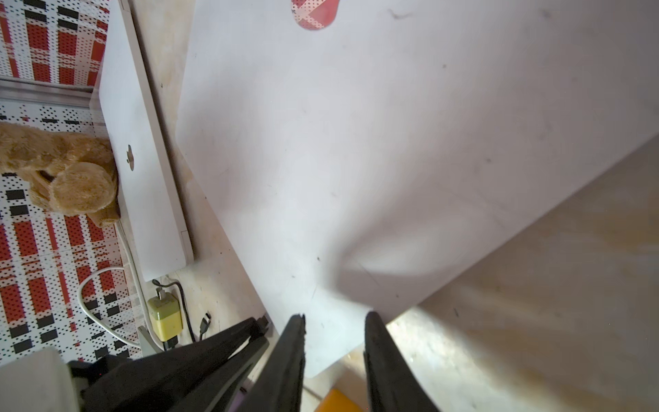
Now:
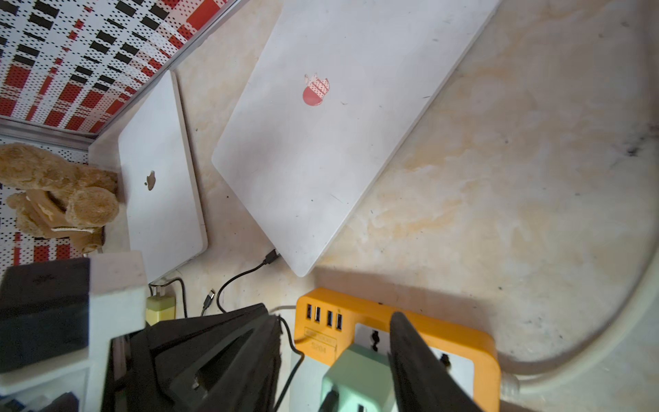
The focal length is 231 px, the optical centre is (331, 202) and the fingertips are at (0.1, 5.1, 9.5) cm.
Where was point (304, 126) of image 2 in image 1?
[299, 81]
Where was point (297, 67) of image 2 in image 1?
out of view
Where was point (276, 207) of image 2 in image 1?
[261, 248]
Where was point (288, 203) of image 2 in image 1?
[278, 247]
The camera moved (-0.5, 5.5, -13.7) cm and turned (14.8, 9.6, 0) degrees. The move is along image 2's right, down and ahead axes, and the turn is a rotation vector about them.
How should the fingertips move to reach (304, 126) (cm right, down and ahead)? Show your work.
Same point in image 1: (299, 81)
Lens distortion: small
With the camera's turn undone = (299, 81) rotated by (-14.8, -9.6, 0) degrees = (263, 147)
Parallax in x = 263 − 304 = -41 px
Pixels from centre = 263 − 331 = -68 px
Depth = (focal length × move right − pixels from centre × move ahead) ÷ parallax = (231 × (-0.5) − (-68) × (-13.7)) ÷ (-41) = (-115.5 − 931.6) ÷ (-41) = -1047.1 ÷ (-41) = 25.5 cm
Right of the camera ≈ -3.0 cm
Down from the camera ≈ -7.9 cm
From the fingertips = (right, down, depth) − fingertips = (-3.0, -7.9, 25.5) − (0.1, 5.1, 9.5) = (-3.1, -13.0, 16.0) cm
Between the fingers? no
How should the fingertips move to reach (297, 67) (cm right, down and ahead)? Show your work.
Same point in image 1: out of view, so can't triangulate
Depth by eye ≈ 25.9 cm
Right of the camera ≈ -3.8 cm
Down from the camera ≈ -14.2 cm
From the fingertips = (right, down, depth) − fingertips = (-3.8, -14.2, 25.9) − (0.1, 5.1, 9.5) = (-3.9, -19.3, 16.4) cm
Between the fingers? no
